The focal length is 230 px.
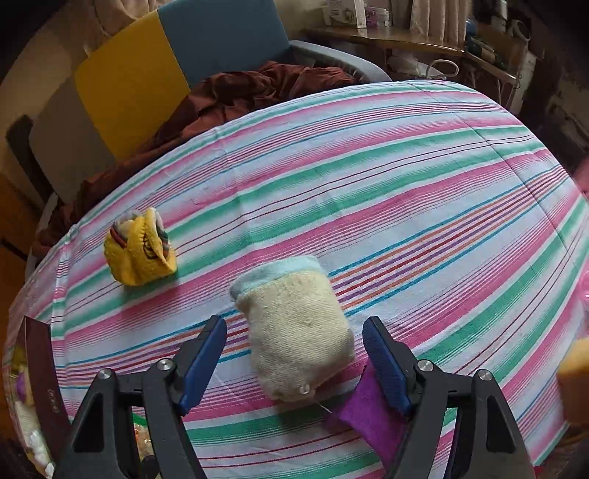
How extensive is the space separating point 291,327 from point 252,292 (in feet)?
0.08

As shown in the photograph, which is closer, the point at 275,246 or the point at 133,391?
the point at 133,391

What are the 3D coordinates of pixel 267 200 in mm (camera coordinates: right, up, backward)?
(-20, 45, -175)

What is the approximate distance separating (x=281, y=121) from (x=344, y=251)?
18.0 cm

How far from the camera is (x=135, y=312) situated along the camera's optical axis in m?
0.15

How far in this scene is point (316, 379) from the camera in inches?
3.69

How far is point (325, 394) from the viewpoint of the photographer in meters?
0.11

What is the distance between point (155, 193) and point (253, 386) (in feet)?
0.71

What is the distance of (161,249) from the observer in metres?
0.14

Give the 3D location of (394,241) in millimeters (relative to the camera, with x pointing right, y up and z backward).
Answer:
(68, 11, -141)

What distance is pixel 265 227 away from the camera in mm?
163

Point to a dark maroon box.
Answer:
(41, 369)

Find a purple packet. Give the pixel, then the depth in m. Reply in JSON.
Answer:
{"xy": [368, 409], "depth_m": 0.083}

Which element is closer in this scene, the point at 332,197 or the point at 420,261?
the point at 420,261

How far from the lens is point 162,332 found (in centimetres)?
14.1

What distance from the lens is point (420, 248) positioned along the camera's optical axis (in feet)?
0.45

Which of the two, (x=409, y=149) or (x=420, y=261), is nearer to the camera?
(x=420, y=261)

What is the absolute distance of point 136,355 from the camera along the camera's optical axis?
0.441 ft

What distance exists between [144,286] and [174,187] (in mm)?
108

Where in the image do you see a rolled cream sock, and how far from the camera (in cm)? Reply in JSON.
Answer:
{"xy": [295, 332], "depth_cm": 9.8}
